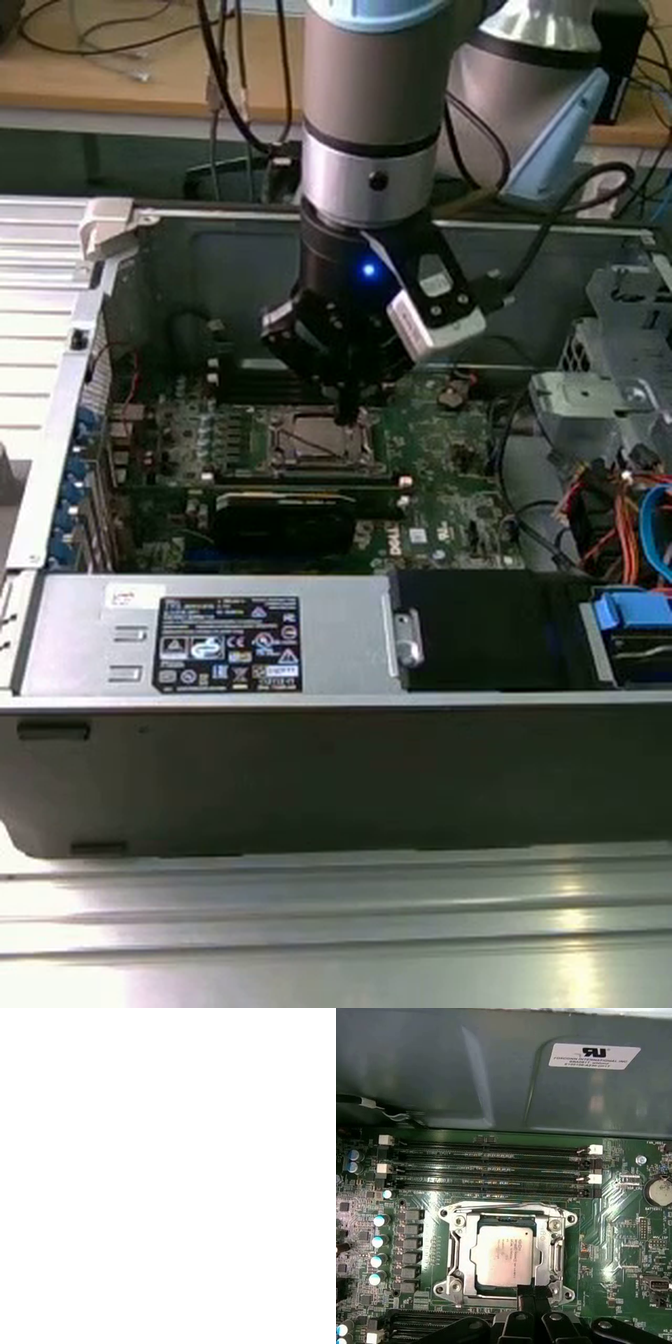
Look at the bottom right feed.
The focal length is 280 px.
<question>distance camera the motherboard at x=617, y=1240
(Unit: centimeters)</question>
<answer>20.2</answer>
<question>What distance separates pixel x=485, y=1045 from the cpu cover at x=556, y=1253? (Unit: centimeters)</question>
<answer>14.7</answer>
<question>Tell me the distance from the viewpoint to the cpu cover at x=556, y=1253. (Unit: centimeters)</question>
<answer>19.6</answer>
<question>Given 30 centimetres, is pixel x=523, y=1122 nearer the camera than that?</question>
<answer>Yes.</answer>
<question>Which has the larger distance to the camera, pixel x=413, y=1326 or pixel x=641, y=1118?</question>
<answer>pixel x=413, y=1326</answer>
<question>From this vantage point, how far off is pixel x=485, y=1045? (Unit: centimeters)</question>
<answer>9.9</answer>
